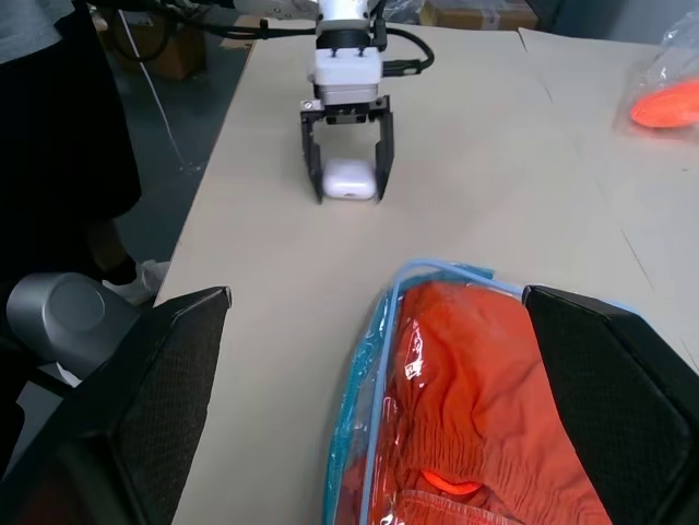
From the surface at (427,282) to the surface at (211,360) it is 220 mm.
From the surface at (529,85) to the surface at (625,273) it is 319 mm.
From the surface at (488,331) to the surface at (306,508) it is 149 mm.
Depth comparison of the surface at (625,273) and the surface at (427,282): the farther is the surface at (625,273).
